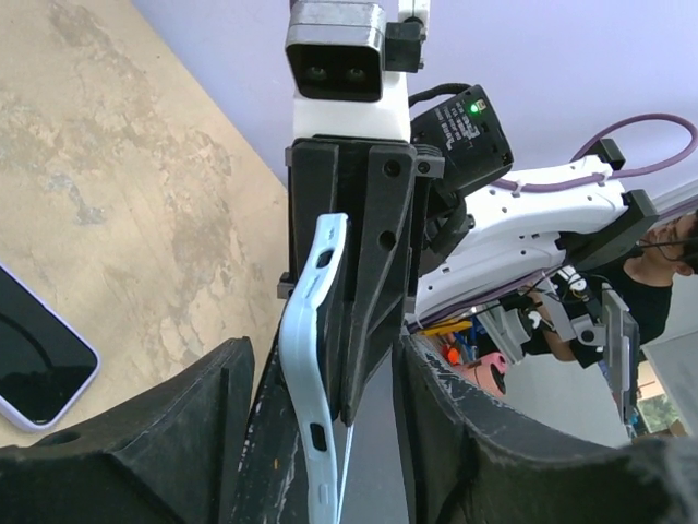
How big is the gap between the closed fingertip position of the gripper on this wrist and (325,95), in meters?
0.134

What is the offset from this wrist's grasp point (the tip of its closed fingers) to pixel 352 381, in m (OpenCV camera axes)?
(0.009, 0.023, 0.045)

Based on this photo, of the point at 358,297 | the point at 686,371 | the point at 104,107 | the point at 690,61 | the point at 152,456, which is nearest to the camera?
the point at 152,456

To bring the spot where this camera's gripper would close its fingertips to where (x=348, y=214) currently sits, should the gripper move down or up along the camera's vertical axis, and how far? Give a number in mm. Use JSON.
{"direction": "up", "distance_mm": 50}

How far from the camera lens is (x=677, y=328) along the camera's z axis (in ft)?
10.045

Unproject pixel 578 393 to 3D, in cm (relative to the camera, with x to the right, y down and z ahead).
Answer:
(135.1, 77.4, 273.8)

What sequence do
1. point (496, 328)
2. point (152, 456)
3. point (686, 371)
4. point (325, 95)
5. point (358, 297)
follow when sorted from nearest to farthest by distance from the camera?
point (152, 456)
point (358, 297)
point (325, 95)
point (496, 328)
point (686, 371)

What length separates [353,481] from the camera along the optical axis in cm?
58.0

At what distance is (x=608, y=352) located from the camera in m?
0.829

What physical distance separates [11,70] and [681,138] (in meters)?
0.871

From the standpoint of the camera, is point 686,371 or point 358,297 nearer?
point 358,297

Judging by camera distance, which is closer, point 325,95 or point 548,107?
point 325,95

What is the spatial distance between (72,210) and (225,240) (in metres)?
0.196

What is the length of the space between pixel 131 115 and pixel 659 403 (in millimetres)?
3226

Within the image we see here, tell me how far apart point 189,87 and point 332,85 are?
1.769 ft

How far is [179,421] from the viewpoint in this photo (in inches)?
3.45

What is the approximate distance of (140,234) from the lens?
476 millimetres

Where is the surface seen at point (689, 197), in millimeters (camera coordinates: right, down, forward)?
(542, -103, 740)

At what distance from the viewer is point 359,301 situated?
204mm

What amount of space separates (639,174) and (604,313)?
0.886ft

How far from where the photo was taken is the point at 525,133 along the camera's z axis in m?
0.728

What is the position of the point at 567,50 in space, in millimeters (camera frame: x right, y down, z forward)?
(305, -294, 653)

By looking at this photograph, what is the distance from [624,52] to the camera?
646mm

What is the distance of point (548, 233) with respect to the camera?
1.606 feet

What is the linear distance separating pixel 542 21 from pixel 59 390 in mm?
698

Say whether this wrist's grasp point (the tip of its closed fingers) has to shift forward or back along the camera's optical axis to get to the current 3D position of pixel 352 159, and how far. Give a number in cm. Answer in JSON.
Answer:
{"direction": "forward", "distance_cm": 7.7}

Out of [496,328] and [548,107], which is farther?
[496,328]
